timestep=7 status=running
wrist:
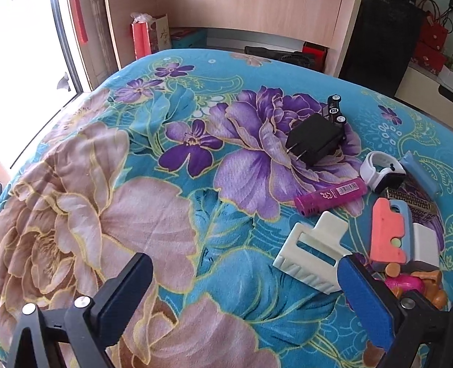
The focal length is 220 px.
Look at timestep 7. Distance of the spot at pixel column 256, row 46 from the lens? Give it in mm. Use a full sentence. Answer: Along the camera's viewing axis, the spot at pixel column 256, row 46 is 1390 millimeters out.
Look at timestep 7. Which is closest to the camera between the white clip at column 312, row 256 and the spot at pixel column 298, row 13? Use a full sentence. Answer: Out of the white clip at column 312, row 256 and the spot at pixel column 298, row 13, closest to the camera is the white clip at column 312, row 256.
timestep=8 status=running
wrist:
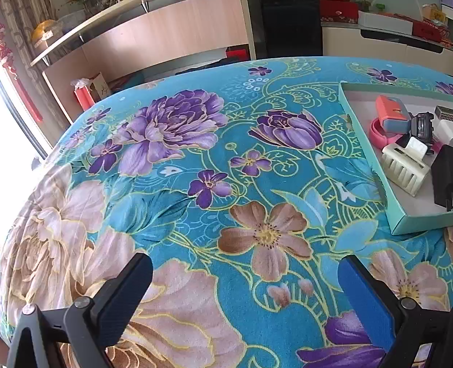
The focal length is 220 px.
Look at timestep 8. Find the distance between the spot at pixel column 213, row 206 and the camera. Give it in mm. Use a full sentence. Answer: Measured from the camera, the spot at pixel column 213, row 206 is 210 millimeters away.
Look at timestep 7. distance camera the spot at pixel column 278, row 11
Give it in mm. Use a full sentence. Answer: Looking through the camera, the spot at pixel column 278, row 11 is about 994 millimeters away.
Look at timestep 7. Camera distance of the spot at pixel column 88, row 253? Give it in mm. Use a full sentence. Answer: The spot at pixel column 88, row 253 is at a depth of 156 millimeters.
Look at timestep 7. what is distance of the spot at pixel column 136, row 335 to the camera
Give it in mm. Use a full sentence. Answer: The distance from the camera to the spot at pixel column 136, row 335 is 124 millimeters.
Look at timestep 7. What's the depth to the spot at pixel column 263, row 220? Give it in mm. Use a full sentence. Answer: The spot at pixel column 263, row 220 lies at roughly 179 millimeters from the camera.
